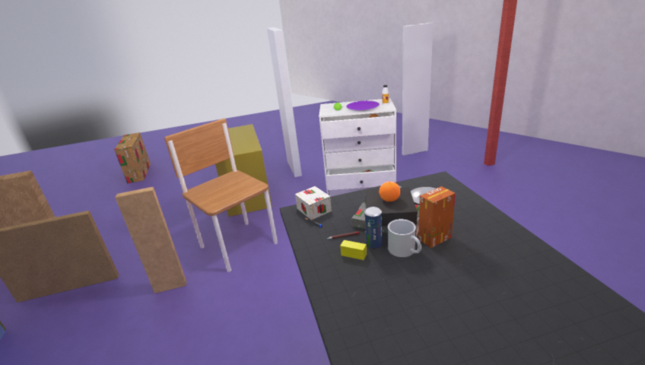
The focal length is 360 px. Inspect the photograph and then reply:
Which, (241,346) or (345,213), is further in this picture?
(241,346)

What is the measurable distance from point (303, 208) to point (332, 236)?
0.201 m

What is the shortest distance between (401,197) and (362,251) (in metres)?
0.281

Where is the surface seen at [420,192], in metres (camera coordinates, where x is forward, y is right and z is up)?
(1.472, 0.400, -0.039)

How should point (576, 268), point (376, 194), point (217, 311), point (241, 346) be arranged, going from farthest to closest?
1. point (217, 311)
2. point (241, 346)
3. point (376, 194)
4. point (576, 268)

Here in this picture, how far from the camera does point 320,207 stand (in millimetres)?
1383

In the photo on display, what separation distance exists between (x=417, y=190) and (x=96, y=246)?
6.543 feet

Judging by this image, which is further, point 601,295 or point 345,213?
point 345,213

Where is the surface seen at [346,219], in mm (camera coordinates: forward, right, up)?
(1362, 90, -138)

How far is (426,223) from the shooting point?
1150 mm

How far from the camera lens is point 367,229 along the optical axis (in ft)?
3.816

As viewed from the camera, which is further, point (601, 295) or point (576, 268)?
point (576, 268)

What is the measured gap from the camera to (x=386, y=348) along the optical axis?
33.85 inches

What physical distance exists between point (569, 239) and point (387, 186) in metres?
1.761

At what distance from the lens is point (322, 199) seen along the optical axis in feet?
4.508

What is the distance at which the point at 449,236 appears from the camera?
1197 mm

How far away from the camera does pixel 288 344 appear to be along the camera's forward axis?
181.5 centimetres

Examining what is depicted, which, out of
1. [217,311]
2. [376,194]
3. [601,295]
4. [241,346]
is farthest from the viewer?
[217,311]

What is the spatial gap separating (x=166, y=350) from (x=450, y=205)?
159.9 centimetres

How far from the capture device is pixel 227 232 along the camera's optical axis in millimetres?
2759

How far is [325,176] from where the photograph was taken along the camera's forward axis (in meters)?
2.924

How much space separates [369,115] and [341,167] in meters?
0.477

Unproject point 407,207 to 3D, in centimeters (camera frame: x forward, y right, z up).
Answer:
(123.2, 28.8, -8.7)
